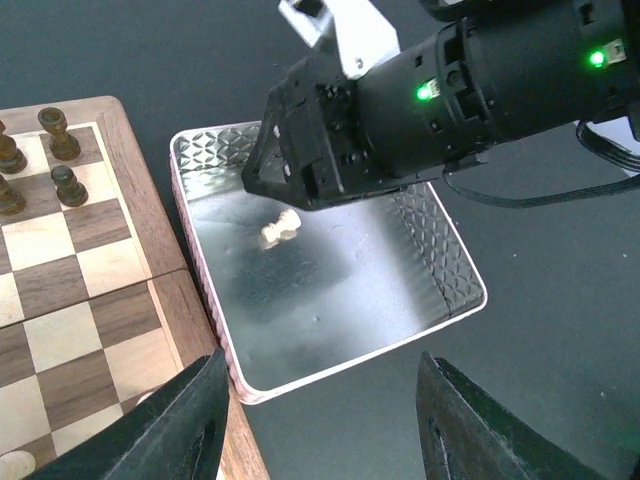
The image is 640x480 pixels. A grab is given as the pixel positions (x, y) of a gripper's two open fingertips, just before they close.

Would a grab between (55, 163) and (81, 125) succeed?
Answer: Yes

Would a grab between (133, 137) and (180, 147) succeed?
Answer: No

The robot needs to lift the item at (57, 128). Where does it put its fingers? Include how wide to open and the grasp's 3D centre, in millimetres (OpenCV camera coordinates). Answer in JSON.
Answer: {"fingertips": [[35, 125], [92, 157]], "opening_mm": 40, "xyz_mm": [-160, -62, 241]}

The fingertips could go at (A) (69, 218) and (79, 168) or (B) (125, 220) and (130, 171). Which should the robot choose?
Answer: A

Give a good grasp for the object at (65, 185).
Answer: [[37, 204], [104, 183]]

